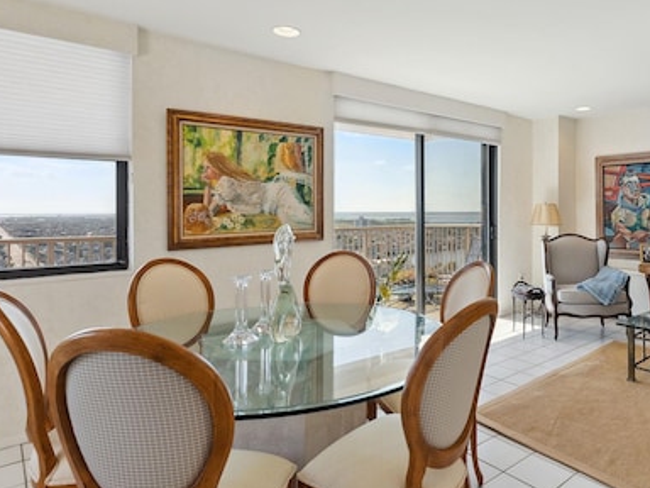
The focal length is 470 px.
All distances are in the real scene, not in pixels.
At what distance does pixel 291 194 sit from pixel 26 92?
67.1 inches

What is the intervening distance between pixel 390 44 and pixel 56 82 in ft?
6.65

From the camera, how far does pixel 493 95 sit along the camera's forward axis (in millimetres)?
4370

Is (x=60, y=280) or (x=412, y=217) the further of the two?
(x=412, y=217)

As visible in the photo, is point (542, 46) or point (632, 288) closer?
point (542, 46)

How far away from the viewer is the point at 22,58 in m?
2.88

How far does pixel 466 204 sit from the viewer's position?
521cm

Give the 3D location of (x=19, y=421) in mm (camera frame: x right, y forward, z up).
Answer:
(-1647, 3048, -965)

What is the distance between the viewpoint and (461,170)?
5135mm

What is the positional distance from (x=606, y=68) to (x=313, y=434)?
345cm

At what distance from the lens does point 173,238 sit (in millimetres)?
3370

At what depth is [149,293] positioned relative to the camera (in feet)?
9.15

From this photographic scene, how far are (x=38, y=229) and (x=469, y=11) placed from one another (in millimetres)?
2838

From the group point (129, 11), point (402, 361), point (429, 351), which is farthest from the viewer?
point (129, 11)

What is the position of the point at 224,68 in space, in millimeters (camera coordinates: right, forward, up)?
(-693, 3465, 1274)

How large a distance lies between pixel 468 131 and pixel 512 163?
2.72 ft

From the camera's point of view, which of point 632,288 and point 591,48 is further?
point 632,288

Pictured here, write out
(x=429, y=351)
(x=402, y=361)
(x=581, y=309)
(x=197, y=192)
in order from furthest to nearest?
(x=581, y=309) → (x=197, y=192) → (x=402, y=361) → (x=429, y=351)

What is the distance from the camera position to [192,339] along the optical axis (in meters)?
2.40

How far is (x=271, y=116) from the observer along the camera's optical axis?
3.66 m

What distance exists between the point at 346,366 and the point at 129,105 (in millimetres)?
2261

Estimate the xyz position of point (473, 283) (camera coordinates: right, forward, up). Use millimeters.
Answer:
(796, 2397, -209)

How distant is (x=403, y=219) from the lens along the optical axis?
485cm
